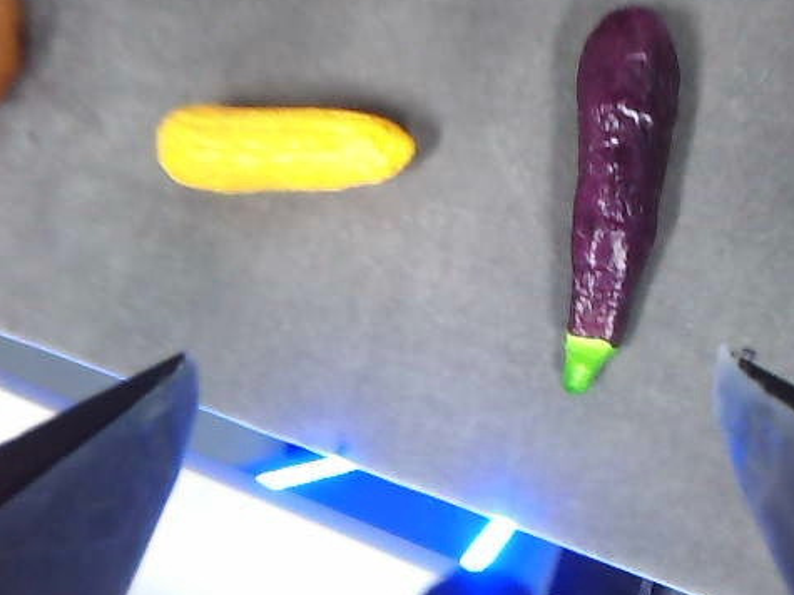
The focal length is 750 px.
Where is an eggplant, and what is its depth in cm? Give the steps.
Position in the image: (620, 179)
Edge pixels: (615, 353), (632, 6)
Size in the image = √((632 - 615)² + (353 - 6)²) = 347 px
Physical size ≈ 15.0 cm
Depth = focal length · physical size / size in the image = 750 · 15.0 / 347 = 32.4 cm
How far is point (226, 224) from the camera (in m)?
0.405
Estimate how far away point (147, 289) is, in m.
0.416
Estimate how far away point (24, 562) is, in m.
0.083
